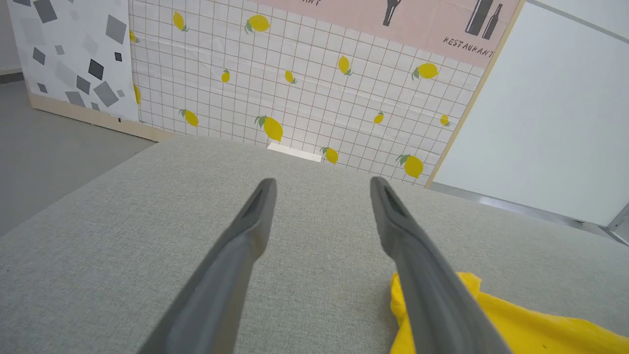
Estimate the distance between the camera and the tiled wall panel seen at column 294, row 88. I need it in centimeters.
~88 centimetres.

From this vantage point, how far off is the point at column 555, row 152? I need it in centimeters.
~104 centimetres.

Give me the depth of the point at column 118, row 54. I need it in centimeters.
~86 centimetres.

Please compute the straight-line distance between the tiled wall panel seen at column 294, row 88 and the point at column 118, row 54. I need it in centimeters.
~67 centimetres.

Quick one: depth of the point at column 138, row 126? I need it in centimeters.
~101 centimetres.

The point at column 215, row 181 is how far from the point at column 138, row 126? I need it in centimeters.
~94 centimetres.

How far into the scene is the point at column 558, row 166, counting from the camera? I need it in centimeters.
~107 centimetres.

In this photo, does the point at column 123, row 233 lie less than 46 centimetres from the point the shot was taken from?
Yes.

